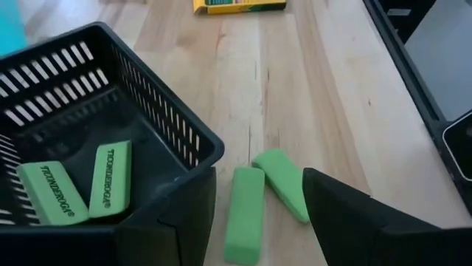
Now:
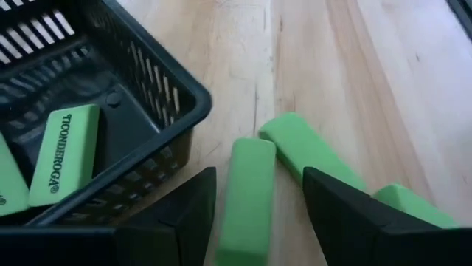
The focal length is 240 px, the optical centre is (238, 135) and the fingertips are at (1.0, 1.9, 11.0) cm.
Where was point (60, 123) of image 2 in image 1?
[106, 155]
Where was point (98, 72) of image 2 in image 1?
[127, 114]
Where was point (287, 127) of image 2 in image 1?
[272, 159]
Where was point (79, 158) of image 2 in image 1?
[123, 182]
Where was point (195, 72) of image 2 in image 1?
[204, 116]
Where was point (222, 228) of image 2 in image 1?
[227, 232]
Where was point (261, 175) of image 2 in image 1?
[254, 194]
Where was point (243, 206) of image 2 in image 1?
[242, 215]
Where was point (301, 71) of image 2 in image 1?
[283, 113]
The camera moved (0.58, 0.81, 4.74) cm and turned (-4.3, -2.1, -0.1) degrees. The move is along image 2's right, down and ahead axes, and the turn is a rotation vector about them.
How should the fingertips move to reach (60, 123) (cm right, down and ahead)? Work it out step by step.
Same point in image 1: (106, 155)
Lens distortion: small
With the camera's turn undone = (106, 155) rotated by (4.3, 2.1, 0.1) degrees = (118, 137)
Disparity in x = 118 - 60 = 58 px
Pixels from centre = 118 - 238 = -120 px
Depth = (focal length · move right - pixels from centre · move ahead) / disparity = (240 · 0.58 - (-120) · 4.74) / 58 = (139.2 - (-568.8)) / 58 = 708 / 58 = 12.2 cm
Right of the camera ≈ -9.2 cm
Down from the camera ≈ -0.6 cm
Offset = (right, down, depth) - fingertips = (-9.2, -0.6, 12.2) - (1.0, 1.9, 11.0) = (-10.2, -2.5, 1.2) cm
Would closing now pinch that exact spot? no
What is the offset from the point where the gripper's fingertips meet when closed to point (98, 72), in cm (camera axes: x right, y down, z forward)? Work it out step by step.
Same point in image 1: (127, 114)
Lens distortion: small
With the camera's turn undone = (127, 114) rotated by (4.3, 2.1, 0.1) degrees = (137, 96)
Disparity in x = 137 - 98 = 39 px
Pixels from centre = 137 - 238 = -101 px
Depth = (focal length · move right - pixels from centre · move ahead) / disparity = (240 · 0.58 - (-101) · 4.74) / 39 = (139.2 - (-478.74)) / 39 = 617.94 / 39 = 15.8 cm
Right of the camera = (x - centre x) · depth / focal length = (98 - 238) · 15.8 / 240 = -9.2 cm
Down from the camera = (y - centre y) · depth / focal length = (72 - 135) · 15.8 / 240 = -4.1 cm
Offset = (right, down, depth) - fingertips = (-9.2, -4.1, 15.8) - (1.0, 1.9, 11.0) = (-10.2, -6.0, 4.8) cm
Would closing now pinch that exact spot? no
